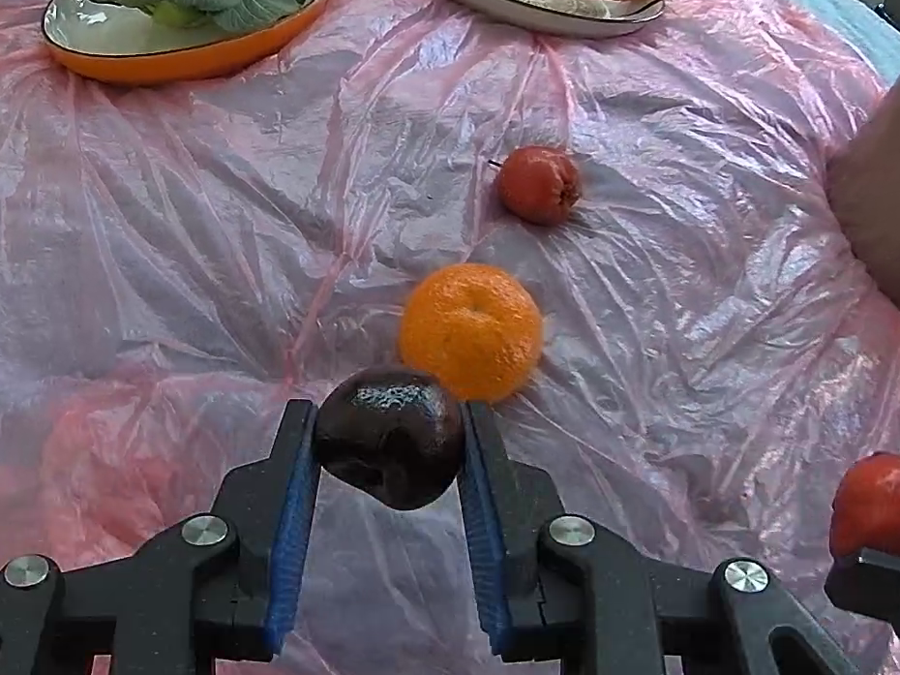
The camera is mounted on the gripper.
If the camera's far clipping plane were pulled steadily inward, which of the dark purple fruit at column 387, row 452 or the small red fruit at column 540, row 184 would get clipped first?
The small red fruit
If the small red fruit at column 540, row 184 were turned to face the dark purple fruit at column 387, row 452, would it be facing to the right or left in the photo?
Left
